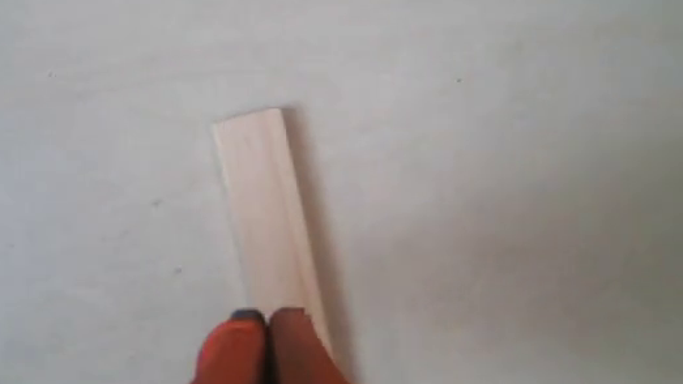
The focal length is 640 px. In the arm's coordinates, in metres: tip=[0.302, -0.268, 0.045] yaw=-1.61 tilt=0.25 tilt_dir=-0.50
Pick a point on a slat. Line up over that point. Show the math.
Slat: at (260, 179)
Where the gripper would land: (248, 282)
Offset right in the picture ~ 0.003 m
Offset up in the picture ~ 0.027 m
Picture right, in the arm's axes = (cos(yaw), sin(yaw)) = (cos(-1.61), sin(-1.61)) = (-0.039, -0.999)
Picture up, in the arm's axes = (-sin(yaw), cos(yaw)) = (0.999, -0.039)
Move = offset right * picture right + offset up * picture up = 0.003 * (-0.039, -0.999) + 0.027 * (0.999, -0.039) = (0.027, -0.004) m
Goal = tip + move = (0.302, -0.268) + (0.027, -0.004) = (0.329, -0.272) m
Distance to move = sqrt(0.027**2 + (-0.004)**2) = 0.027 m
Lined up before moving (within 0.02 m)? 0.027 >= 0.02, so no
